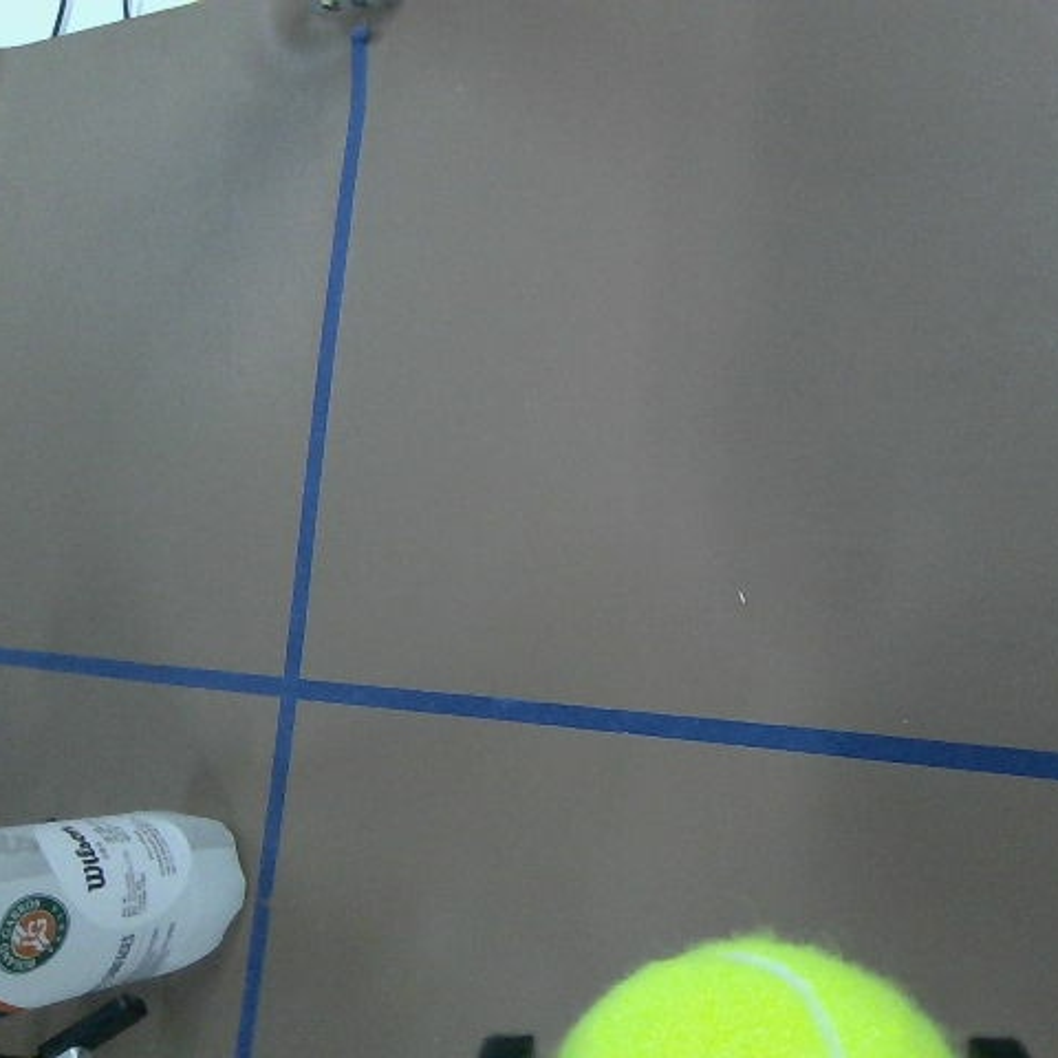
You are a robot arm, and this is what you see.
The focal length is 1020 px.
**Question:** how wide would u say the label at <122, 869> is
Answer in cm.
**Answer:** 6.1 cm.

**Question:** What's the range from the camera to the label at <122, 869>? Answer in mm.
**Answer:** 435 mm.

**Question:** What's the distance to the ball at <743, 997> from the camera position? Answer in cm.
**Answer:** 14.1 cm.

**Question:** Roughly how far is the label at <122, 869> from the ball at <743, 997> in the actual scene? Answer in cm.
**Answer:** 39.0 cm.

